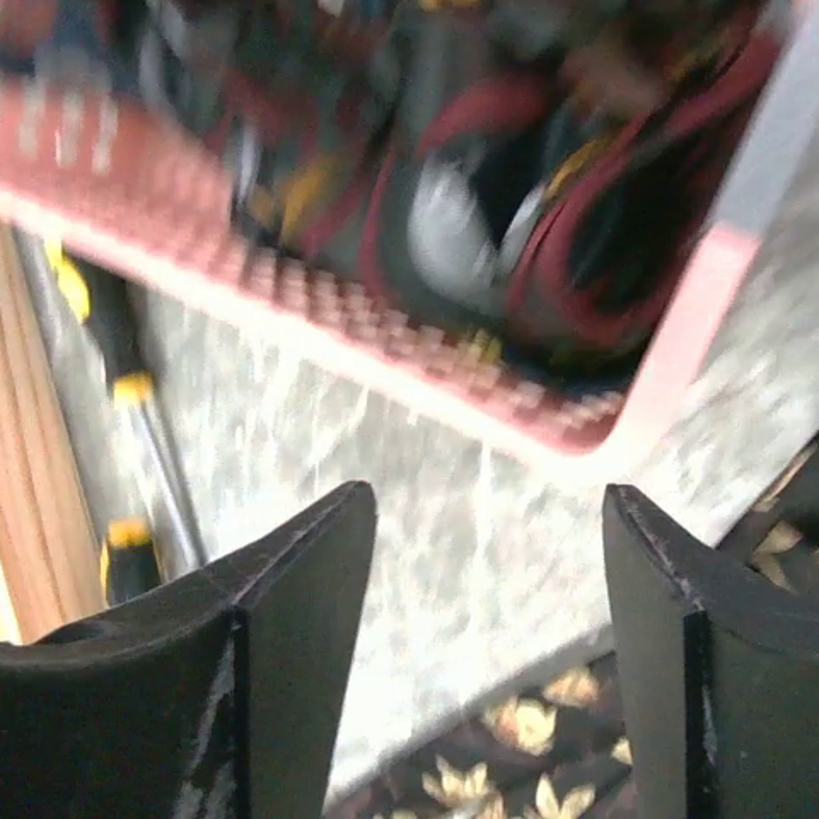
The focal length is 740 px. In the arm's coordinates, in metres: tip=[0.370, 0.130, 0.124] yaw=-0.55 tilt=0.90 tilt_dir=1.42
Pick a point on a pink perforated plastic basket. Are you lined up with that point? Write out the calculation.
Pink perforated plastic basket: pixel (58, 161)
Going straight down, the gripper lands at: (554, 475)
Gap right in the picture ~ -0.233 m
Gap up in the picture ~ 0.109 m
Picture right, in the arm's axes = (cos(yaw), sin(yaw)) = (cos(-0.55), sin(-0.55)) = (0.853, -0.523)
Picture up, in the arm's axes = (-sin(yaw), cos(yaw)) = (0.523, 0.853)
Move = gap right * picture right + gap up * picture up = -0.233 * (0.853, -0.523) + 0.109 * (0.523, 0.853) = (-0.142, 0.215) m
Target = tip + move = (0.370, 0.130) + (-0.142, 0.215) = (0.228, 0.345) m
Length of the move = sqrt((-0.142)**2 + 0.215**2) = 0.258 m
Lined up (within 0.02 m)? 0.258 >= 0.02, so no
